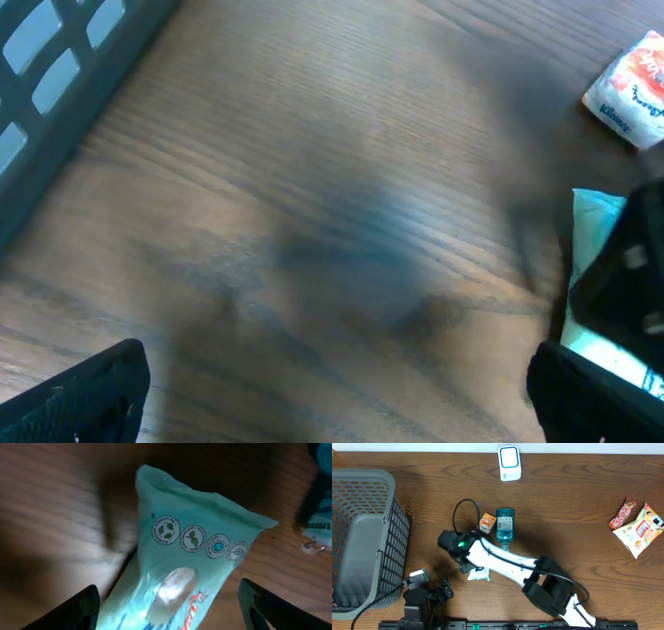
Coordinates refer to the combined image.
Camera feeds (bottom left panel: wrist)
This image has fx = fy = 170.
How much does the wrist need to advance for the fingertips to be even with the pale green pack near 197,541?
0.9 cm forward.
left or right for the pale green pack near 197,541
right
